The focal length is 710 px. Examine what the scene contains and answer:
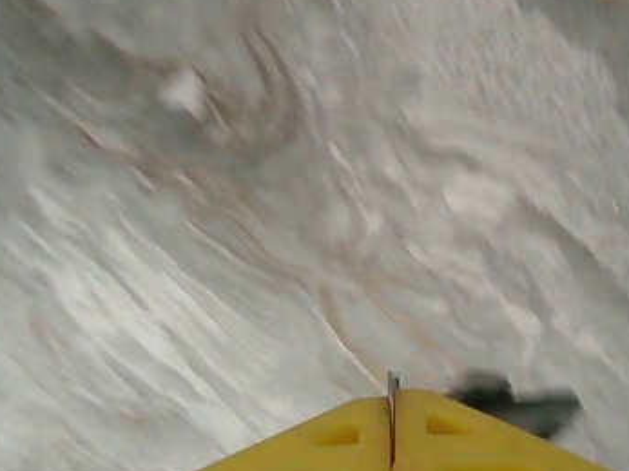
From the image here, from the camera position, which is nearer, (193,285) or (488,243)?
(488,243)

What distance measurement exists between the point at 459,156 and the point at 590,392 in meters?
0.084

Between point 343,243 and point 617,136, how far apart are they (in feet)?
0.318

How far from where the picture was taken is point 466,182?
0.753 feet

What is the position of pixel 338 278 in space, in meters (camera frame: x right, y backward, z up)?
(0.008, -0.245, -0.014)

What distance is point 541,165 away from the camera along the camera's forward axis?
219 millimetres

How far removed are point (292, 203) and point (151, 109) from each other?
3.28 inches

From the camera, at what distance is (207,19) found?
295 mm

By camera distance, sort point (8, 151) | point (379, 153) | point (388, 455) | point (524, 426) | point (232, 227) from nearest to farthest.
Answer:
point (388, 455), point (524, 426), point (379, 153), point (232, 227), point (8, 151)

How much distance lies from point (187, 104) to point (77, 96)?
0.062 meters

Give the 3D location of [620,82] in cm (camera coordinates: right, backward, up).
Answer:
(9.6, -21.1, 4.8)

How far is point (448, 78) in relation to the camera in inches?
9.40

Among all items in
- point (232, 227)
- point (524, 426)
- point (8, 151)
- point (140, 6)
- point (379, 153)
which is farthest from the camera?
point (8, 151)

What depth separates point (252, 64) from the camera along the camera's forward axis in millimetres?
279

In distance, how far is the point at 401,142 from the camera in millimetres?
243

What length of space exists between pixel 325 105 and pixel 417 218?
5.8 centimetres

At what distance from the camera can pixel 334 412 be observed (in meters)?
0.088

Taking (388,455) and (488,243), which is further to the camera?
(488,243)

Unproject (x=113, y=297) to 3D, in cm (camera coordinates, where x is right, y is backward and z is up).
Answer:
(-7.8, -28.9, -2.4)

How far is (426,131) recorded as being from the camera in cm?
23.9

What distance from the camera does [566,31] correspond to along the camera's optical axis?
8.74 inches

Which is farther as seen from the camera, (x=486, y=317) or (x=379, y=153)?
(x=379, y=153)

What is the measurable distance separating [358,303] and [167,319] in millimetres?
78
